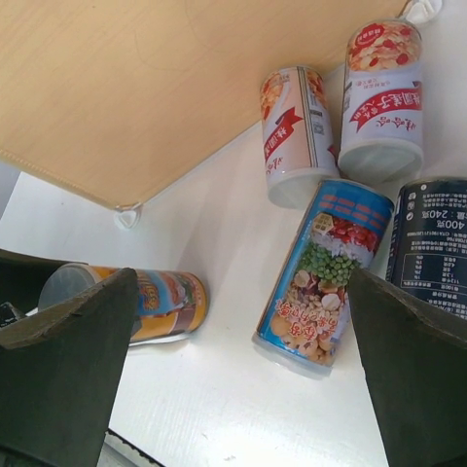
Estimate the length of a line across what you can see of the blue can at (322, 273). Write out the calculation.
Actual size ≈ 13.5 cm
Opposite edges: (289, 357), (359, 184)
Apparent size = sqrt((359 - 289)^2 + (357 - 184)^2) = 187 px
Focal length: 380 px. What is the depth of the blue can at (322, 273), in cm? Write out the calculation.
Distance from the camera = focal length * actual size / apparent size = 380 * 13.5 / 187 = 27.4 cm
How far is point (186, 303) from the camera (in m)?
0.349
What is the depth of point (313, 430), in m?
0.302
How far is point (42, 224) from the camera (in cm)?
60.7
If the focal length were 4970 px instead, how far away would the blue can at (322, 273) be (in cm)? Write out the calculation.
Distance from the camera = focal length * actual size / apparent size = 4970 * 13.5 / 187 = 358.8 cm
